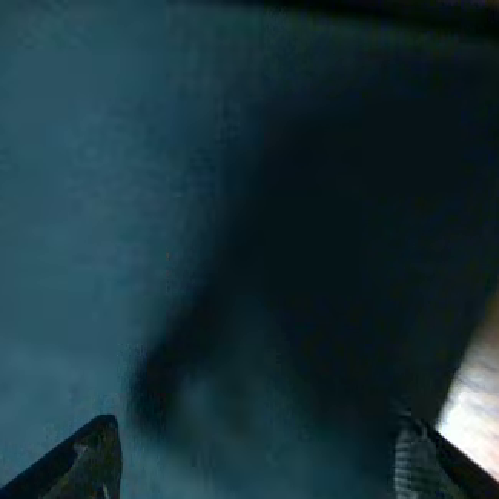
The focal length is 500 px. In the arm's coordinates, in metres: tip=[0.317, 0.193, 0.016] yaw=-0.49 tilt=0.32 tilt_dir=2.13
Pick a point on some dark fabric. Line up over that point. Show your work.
Dark fabric: pixel (149, 212)
Where the gripper would land: (285, 399)
Error right in the image ≈ -0.032 m
Error up in the image ≈ 0.042 m
Image right, in the arm's axes = (cos(yaw), sin(yaw)) = (cos(-0.49), sin(-0.49)) = (0.882, -0.471)
Image up, in the arm's axes = (-sin(yaw), cos(yaw)) = (0.471, 0.882)
Move = error right · image right + error up · image up = -0.032 · (0.882, -0.471) + 0.042 · (0.471, 0.882) = (-0.008, 0.052) m
Goal = tip + move = (0.317, 0.193) + (-0.008, 0.052) = (0.309, 0.245) m
Length of the move = √((-0.008)² + 0.052²) = 0.053 m
Lined up already (within 0.02 m)? 0.053 ≥ 0.02, so no
